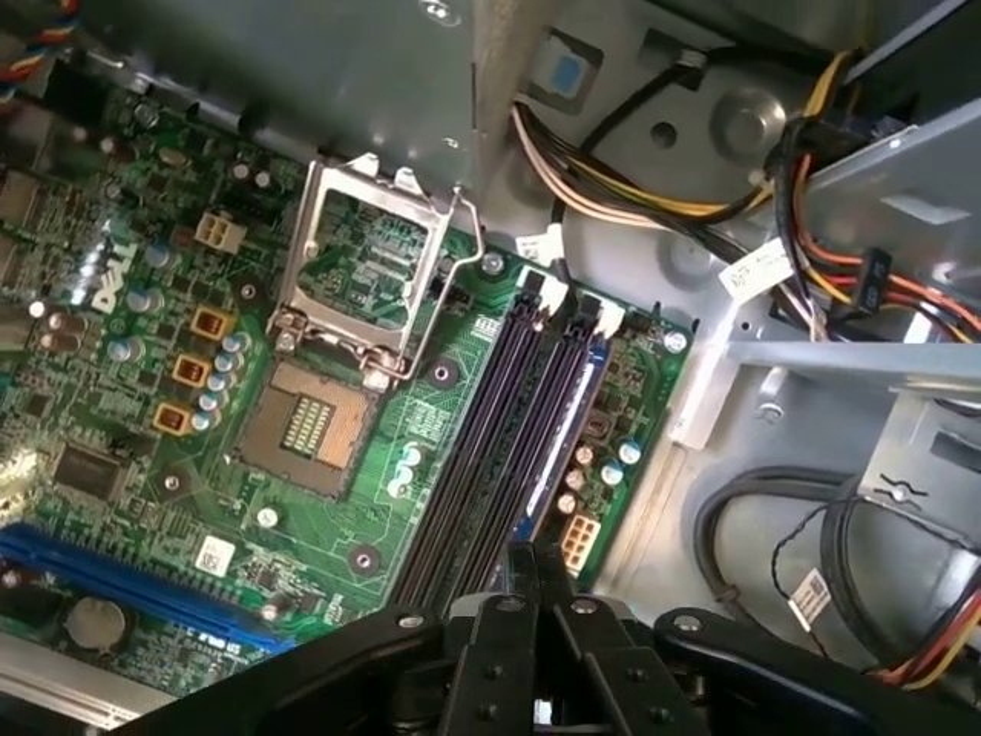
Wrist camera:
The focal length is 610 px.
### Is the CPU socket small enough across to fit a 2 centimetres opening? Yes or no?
No

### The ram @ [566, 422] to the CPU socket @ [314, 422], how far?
About 9.0 centimetres

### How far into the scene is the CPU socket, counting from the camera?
About 21.8 centimetres

